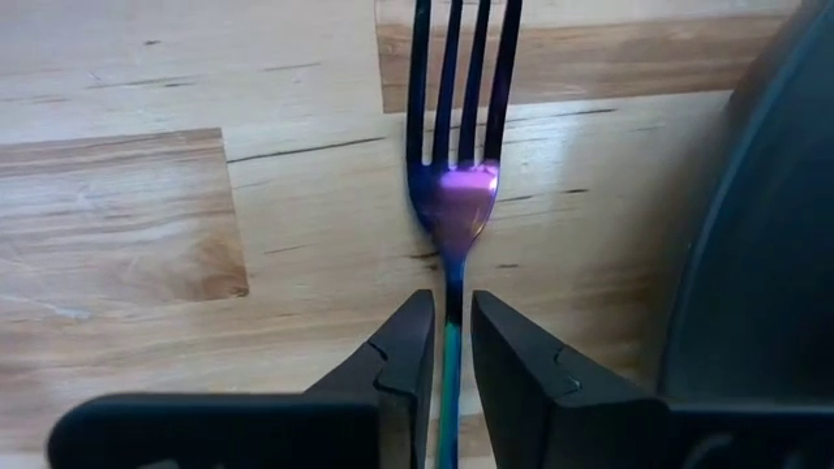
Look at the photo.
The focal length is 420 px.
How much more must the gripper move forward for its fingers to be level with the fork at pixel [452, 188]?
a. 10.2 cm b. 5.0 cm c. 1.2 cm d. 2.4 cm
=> c.
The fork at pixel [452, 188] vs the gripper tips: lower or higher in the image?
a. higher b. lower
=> a.
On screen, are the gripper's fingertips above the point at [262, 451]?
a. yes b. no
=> a.
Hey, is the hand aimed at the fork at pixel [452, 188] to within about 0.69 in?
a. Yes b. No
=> b.
